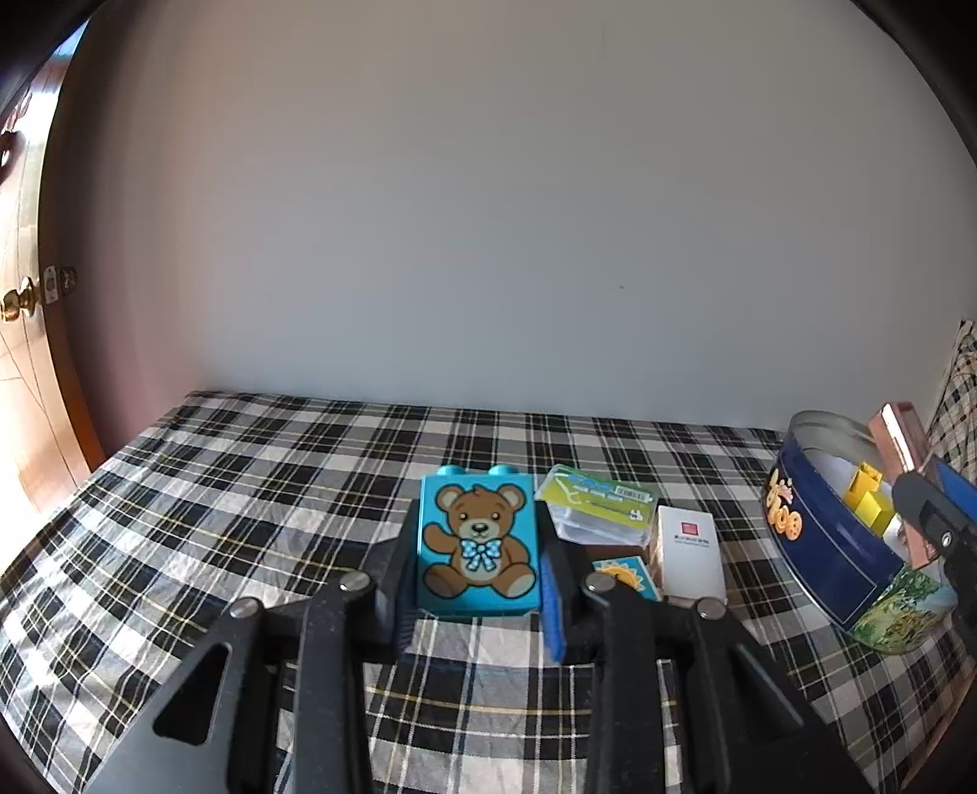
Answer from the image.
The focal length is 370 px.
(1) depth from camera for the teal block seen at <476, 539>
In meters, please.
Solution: 0.09 meters or so.
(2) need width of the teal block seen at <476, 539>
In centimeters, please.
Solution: I'd estimate 3 centimeters.
